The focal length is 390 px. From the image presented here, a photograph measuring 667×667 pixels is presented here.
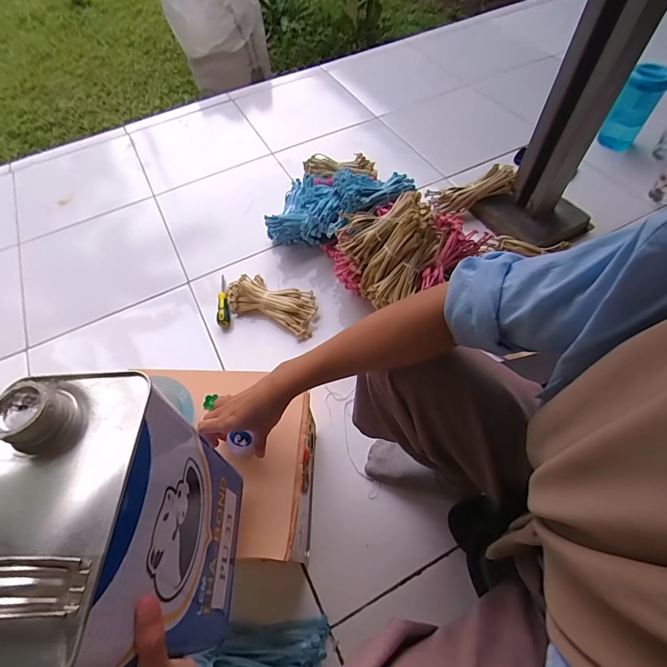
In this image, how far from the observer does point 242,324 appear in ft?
2.972

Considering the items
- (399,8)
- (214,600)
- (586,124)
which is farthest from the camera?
(399,8)

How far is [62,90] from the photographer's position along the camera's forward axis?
1.875 meters

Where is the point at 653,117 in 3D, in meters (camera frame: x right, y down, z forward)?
(0.832, -0.562, 1.008)

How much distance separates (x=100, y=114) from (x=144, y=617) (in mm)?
2237

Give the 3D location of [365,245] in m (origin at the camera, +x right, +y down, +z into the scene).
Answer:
(0.066, -0.181, 0.794)

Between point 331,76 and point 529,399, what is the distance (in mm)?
1461

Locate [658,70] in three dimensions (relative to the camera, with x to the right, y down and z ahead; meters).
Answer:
(0.779, -0.631, 0.930)

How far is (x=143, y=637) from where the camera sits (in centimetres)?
22.9

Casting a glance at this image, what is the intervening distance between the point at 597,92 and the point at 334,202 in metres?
0.525

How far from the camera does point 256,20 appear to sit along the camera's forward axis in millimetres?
1507

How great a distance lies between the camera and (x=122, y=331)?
98.8 centimetres

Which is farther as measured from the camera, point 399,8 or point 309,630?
point 399,8

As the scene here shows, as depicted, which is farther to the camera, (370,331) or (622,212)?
(622,212)

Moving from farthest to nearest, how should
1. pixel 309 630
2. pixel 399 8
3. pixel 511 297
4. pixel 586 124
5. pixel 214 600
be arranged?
pixel 399 8
pixel 586 124
pixel 309 630
pixel 214 600
pixel 511 297

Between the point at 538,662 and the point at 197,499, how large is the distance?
0.350 m

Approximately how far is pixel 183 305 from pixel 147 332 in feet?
0.382

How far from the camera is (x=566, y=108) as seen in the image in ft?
2.395

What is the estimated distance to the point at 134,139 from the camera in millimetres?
1364

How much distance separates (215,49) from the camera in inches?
58.00

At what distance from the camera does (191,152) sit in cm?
141.1

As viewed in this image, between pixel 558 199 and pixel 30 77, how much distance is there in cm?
250.3

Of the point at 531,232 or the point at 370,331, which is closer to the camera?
the point at 370,331
